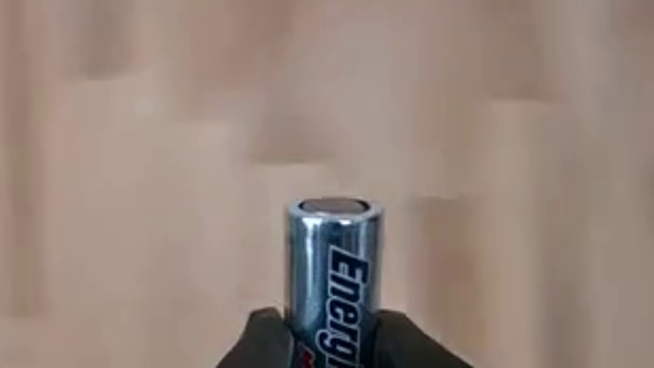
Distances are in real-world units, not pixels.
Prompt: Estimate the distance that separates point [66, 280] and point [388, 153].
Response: It's about 16.2 centimetres.

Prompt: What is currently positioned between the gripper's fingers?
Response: A silver battery.

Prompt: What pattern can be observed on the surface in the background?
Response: The surface has a pattern of light and darker wood-toned strips.

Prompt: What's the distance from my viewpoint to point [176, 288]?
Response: 30.8 centimetres from the camera.

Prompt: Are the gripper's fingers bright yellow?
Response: No, they are black.

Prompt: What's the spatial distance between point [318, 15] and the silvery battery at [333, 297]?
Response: Looks like 26.6 centimetres.

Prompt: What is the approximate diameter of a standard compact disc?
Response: A standard compact disc is approximately 12 centimetres in diameter.

